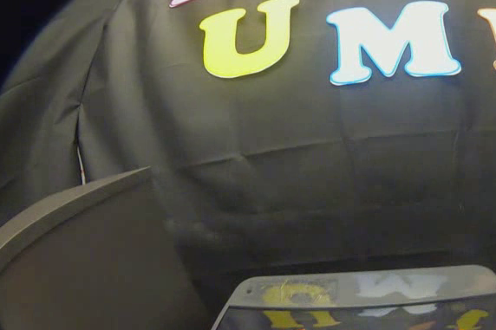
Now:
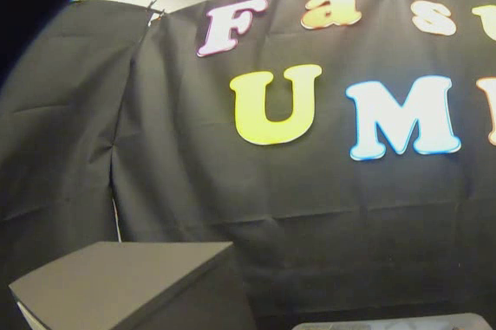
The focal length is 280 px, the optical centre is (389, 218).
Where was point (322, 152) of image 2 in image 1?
[298, 81]
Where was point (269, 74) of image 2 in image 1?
[241, 10]
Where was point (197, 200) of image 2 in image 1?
[163, 146]
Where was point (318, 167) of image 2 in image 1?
[294, 97]
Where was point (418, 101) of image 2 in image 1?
[409, 24]
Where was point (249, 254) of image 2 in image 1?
[216, 199]
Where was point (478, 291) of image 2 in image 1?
[483, 240]
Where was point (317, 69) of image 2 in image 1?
[294, 0]
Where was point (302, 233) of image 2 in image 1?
[275, 172]
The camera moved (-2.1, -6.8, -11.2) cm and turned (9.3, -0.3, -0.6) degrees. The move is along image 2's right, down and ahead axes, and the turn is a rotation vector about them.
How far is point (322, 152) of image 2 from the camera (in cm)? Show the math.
Same point in image 1: (298, 81)
Lens distortion: too large to triangulate
Depth by eye ≈ 65.7 cm
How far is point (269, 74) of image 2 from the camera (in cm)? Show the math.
Same point in image 1: (241, 10)
Lens distortion: too large to triangulate
Depth by eye ≈ 61.3 cm
